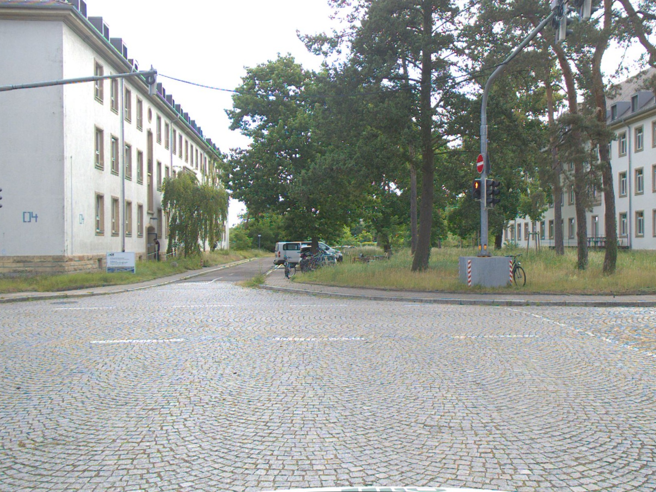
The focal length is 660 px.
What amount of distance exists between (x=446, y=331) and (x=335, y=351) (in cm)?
293

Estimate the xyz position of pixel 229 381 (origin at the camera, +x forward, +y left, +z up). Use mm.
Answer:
(7672, 1125, -1478)

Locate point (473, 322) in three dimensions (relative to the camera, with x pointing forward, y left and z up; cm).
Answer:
(1300, -288, -145)

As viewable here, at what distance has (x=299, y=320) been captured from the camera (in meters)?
13.7

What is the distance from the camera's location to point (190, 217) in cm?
5176

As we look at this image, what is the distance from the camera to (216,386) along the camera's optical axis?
7410 millimetres

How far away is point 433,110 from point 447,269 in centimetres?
706

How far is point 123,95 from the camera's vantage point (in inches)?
1632

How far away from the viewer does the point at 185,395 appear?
23.3ft

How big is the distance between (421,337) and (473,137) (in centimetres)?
1627

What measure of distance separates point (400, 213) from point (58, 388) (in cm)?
5748

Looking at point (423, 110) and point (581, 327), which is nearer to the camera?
point (581, 327)

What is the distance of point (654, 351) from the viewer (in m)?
9.54

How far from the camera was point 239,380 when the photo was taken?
25.2 ft

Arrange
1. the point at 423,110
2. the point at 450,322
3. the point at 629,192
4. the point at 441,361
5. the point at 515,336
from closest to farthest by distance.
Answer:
the point at 441,361 → the point at 515,336 → the point at 450,322 → the point at 423,110 → the point at 629,192

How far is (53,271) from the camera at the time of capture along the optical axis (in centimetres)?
3169

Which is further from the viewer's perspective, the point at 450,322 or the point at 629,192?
the point at 629,192

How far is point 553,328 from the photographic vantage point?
1205 cm

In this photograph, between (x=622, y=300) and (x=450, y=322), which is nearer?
(x=450, y=322)

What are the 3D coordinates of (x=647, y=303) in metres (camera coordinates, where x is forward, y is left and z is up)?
(17.53, -8.63, -1.47)

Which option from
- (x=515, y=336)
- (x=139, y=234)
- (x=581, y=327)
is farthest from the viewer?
(x=139, y=234)

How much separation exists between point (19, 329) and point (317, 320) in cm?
566

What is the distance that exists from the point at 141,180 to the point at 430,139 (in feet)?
86.9
